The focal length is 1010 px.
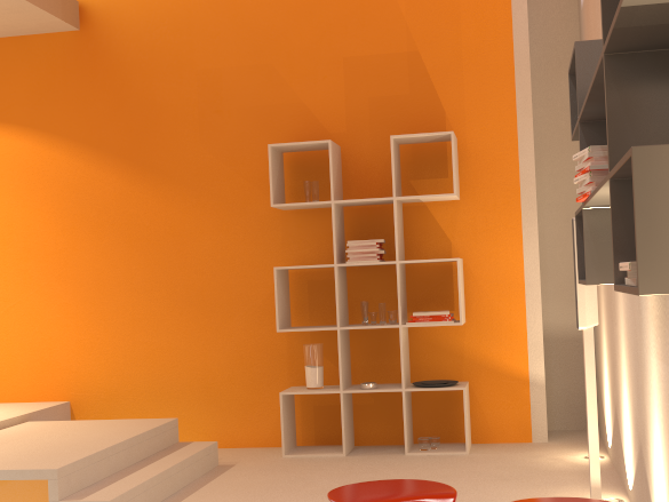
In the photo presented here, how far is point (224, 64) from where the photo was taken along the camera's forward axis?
6.97 metres

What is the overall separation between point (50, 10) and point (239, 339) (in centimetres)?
250

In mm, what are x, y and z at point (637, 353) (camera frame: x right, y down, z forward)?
(1257, 427, 4181)

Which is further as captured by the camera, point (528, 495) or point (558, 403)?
point (558, 403)

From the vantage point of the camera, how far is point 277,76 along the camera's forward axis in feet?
22.7

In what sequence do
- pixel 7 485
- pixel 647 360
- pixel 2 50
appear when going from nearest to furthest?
pixel 647 360
pixel 7 485
pixel 2 50

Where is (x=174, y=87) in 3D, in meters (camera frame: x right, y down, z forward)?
(-1.10, -1.13, 7.04)

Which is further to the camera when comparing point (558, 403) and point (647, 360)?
point (558, 403)

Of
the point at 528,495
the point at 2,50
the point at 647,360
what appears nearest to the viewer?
the point at 647,360

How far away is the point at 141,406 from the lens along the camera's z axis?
7.03 m

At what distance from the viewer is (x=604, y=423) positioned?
6.23 m

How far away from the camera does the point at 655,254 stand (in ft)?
5.82

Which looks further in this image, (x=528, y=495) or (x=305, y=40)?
(x=305, y=40)

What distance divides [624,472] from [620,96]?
320 centimetres

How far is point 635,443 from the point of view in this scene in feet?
14.5

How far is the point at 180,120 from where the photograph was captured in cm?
702

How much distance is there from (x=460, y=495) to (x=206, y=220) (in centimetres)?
283

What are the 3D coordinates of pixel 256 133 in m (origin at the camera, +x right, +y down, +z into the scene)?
(-0.53, -0.80, 6.92)

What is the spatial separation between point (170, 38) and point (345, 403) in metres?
2.78

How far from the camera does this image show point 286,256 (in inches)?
270

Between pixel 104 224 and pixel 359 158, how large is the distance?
185 centimetres

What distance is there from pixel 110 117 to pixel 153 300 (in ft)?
4.31

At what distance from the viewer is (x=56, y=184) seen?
718cm
